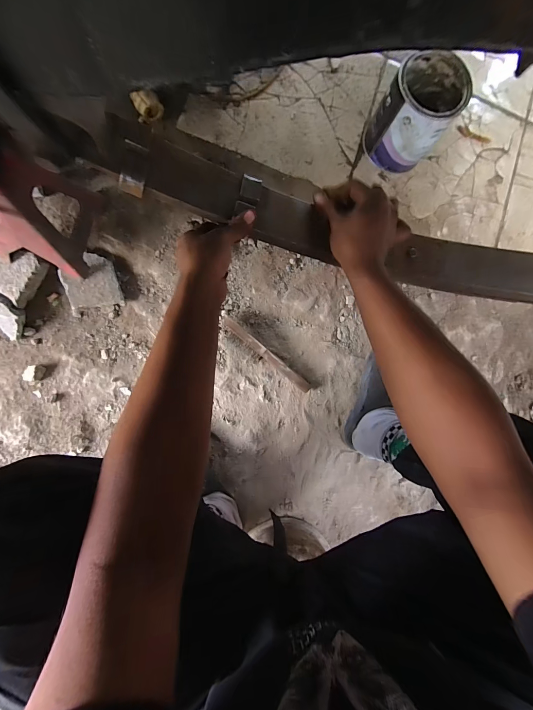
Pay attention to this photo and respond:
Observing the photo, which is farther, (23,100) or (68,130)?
(68,130)

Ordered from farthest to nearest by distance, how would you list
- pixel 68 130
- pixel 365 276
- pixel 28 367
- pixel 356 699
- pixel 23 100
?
1. pixel 28 367
2. pixel 365 276
3. pixel 68 130
4. pixel 23 100
5. pixel 356 699

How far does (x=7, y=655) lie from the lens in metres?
0.19

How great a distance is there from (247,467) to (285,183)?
62.8 cm

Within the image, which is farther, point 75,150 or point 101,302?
point 101,302

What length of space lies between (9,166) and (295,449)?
2.199 ft

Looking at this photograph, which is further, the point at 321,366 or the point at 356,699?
the point at 321,366

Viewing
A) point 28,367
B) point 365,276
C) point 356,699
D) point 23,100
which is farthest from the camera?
point 28,367

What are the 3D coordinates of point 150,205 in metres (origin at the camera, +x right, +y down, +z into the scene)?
(-0.235, -0.304, 0.595)

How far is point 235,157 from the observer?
24.77 inches

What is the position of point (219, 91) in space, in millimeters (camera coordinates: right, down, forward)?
(-101, -566, 628)

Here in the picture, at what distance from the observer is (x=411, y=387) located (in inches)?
11.92

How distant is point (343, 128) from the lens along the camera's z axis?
0.67m

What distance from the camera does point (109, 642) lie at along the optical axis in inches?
6.64

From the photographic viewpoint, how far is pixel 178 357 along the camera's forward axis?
0.909 feet

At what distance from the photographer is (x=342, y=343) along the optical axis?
66.3cm

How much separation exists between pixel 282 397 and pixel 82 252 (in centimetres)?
49.4

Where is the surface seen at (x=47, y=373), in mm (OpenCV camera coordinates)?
(-447, 38, 596)

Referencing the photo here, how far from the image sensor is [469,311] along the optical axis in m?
0.68

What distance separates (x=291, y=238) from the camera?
414 millimetres

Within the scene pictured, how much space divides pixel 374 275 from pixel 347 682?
1.192 ft

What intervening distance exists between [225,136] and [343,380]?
588 mm

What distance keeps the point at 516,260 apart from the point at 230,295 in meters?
0.48
